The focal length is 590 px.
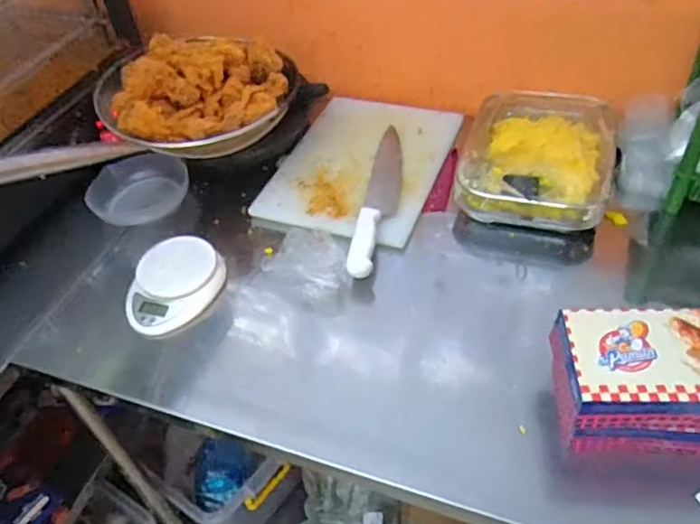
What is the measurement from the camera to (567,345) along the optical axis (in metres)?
0.589

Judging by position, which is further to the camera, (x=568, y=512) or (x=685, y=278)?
(x=568, y=512)

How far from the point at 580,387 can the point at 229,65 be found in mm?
666

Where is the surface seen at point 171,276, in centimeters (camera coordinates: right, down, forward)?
(-24.3, 1.9, 80.3)

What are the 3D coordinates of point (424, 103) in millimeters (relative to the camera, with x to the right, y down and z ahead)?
(138, -293, 1090)

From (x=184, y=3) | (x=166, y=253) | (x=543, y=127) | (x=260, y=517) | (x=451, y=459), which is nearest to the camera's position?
(x=166, y=253)

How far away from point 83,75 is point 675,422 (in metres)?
0.972

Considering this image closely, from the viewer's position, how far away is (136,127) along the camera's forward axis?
836mm

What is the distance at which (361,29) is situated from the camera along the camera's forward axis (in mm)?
1043

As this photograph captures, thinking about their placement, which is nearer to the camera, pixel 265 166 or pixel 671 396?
pixel 671 396

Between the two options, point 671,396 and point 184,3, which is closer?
point 671,396

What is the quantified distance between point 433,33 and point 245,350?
3.428ft

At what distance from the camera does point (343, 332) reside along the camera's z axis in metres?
1.612

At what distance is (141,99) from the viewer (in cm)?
86.8

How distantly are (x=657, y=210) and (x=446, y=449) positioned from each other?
2.886 ft

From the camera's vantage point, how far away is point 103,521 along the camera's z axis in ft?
3.825

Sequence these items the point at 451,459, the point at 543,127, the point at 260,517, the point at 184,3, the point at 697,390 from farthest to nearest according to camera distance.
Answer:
1. the point at 451,459
2. the point at 260,517
3. the point at 184,3
4. the point at 543,127
5. the point at 697,390

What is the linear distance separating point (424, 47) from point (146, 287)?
2.016 feet

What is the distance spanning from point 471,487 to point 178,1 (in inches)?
50.11

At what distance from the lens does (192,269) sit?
807mm

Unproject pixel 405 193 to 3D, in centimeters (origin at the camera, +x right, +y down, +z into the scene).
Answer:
(8.5, -10.5, 90.4)

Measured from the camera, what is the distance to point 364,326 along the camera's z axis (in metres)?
1.581

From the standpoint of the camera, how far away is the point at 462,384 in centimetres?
146.2
